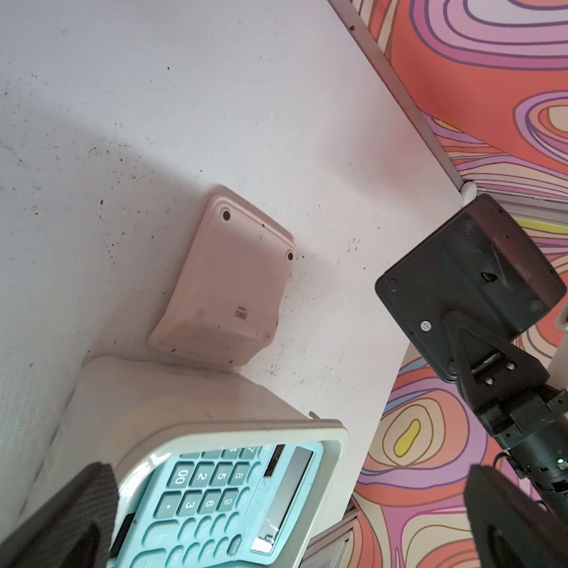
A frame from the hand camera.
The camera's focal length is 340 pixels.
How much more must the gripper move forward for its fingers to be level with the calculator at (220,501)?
Roughly 10.6 cm ahead of the tips.
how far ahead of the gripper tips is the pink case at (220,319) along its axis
About 20.1 cm.
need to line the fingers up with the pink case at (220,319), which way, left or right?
Looks like left.
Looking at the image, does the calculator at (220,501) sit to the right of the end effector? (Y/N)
N
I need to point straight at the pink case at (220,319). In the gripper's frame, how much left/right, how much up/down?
You'd move 7.9 cm to the left and 6.9 cm down.
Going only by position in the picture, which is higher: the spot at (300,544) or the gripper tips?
The gripper tips are higher in the picture.
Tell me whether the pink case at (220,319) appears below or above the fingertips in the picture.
The pink case at (220,319) appears above the fingertips in the picture.
